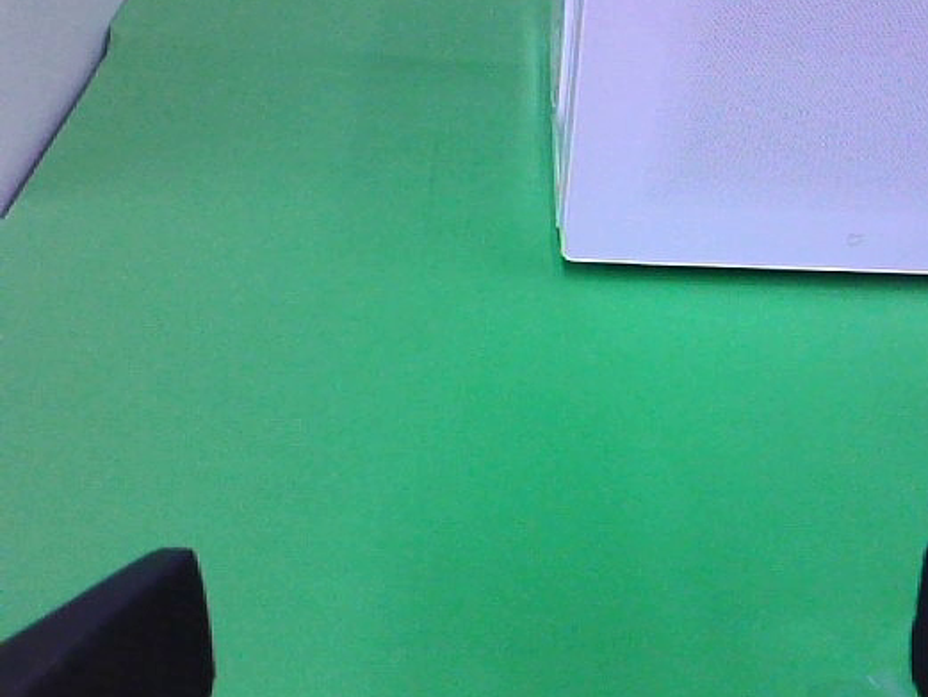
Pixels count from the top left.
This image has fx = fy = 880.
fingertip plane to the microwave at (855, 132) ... 38cm
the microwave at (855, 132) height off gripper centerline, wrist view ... up: 3cm
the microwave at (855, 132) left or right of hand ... right
